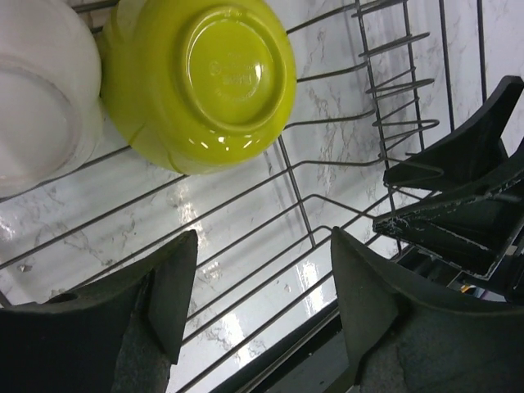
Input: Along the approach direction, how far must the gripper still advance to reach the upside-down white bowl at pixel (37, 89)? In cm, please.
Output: roughly 2.4 cm
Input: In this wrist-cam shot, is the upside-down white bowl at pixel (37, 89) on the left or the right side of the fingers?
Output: left
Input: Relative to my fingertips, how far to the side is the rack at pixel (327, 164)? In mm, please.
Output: right 58 mm
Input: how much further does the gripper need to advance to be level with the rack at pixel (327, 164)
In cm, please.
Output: roughly 13.3 cm
